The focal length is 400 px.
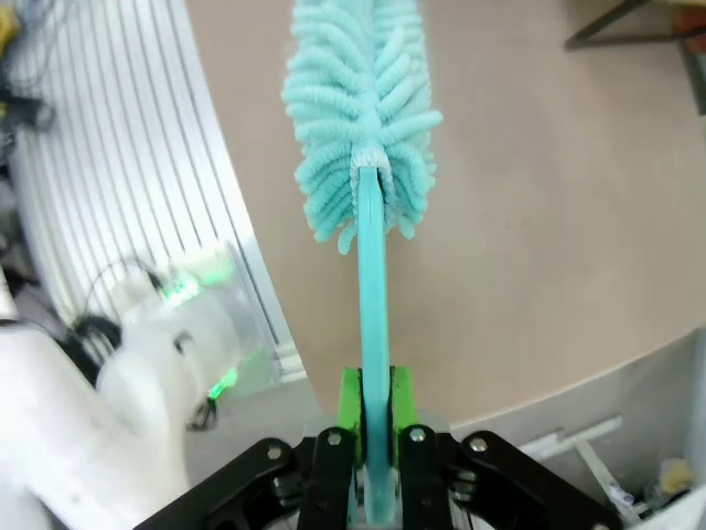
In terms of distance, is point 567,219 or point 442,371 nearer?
point 567,219

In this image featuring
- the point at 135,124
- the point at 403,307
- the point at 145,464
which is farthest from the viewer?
the point at 135,124

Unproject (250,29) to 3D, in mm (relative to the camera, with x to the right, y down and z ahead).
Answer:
(-101, -274, 382)

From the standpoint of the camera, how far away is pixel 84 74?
0.527 m

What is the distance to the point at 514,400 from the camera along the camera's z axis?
0.446 meters

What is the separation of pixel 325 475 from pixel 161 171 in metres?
0.590

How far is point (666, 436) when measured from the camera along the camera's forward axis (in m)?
1.240

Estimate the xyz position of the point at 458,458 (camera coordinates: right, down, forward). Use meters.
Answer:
(0.031, 0.049, 0.098)

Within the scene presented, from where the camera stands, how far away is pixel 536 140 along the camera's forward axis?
14.50 inches

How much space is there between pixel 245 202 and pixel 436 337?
26.3 cm

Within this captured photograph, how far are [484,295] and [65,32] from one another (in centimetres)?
80.8

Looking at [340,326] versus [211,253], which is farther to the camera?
[211,253]

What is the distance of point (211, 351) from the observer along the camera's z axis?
52.3 cm

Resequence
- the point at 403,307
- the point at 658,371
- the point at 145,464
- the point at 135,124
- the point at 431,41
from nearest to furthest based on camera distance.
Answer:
the point at 145,464
the point at 431,41
the point at 403,307
the point at 135,124
the point at 658,371

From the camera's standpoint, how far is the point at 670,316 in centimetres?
38.0

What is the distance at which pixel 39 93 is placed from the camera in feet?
1.777

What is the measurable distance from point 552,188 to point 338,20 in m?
0.330

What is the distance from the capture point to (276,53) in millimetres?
387

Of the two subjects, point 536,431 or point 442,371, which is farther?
point 536,431

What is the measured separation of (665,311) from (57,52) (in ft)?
3.380

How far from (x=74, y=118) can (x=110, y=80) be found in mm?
99

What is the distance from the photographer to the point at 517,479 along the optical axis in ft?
0.274

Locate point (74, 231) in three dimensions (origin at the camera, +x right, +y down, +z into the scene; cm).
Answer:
(-47.1, -7.9, 60.1)
